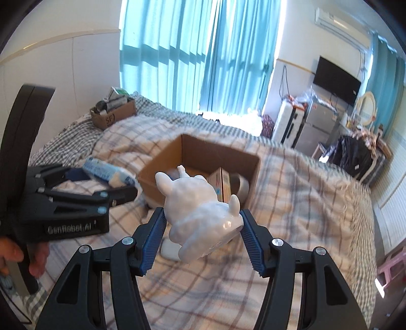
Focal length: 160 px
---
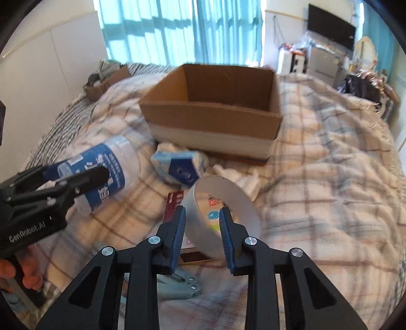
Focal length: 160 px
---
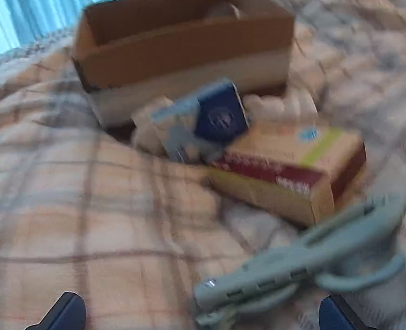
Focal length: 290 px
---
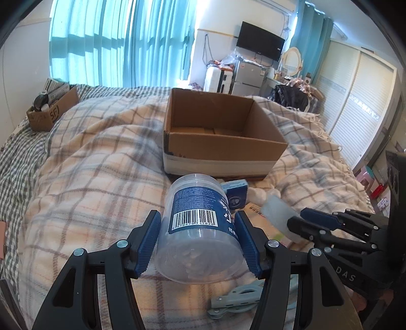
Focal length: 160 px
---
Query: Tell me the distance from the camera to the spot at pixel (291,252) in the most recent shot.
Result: 6.7 centimeters
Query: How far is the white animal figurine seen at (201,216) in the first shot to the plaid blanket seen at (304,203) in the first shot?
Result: 36.3 centimeters
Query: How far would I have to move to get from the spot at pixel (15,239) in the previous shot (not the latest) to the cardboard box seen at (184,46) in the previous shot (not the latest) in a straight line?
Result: 20.5 centimeters
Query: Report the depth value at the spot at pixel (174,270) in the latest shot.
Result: 8.6 centimeters
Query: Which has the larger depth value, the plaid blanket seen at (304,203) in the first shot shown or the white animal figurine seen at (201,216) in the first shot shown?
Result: The plaid blanket
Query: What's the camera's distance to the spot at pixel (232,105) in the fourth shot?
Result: 37.0 centimeters
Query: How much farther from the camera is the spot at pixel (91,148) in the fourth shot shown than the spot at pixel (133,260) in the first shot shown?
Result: 18.1 centimeters
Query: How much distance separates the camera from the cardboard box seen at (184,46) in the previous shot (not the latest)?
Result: 24.3 centimeters
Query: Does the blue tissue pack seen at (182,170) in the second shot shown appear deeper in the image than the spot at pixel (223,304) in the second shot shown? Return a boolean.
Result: True
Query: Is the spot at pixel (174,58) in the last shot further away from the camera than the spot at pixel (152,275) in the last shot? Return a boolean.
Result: True
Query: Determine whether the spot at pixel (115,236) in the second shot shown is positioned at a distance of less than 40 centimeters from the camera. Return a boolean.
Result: True
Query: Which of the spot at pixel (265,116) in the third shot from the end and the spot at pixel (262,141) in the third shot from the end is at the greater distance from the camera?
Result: The spot at pixel (262,141) in the third shot from the end
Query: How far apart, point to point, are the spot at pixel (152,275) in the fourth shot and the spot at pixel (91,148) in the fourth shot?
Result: 24.7 centimeters
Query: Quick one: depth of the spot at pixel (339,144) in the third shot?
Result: 18.4 centimeters
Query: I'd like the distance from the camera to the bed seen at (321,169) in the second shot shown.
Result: 18.0 centimeters
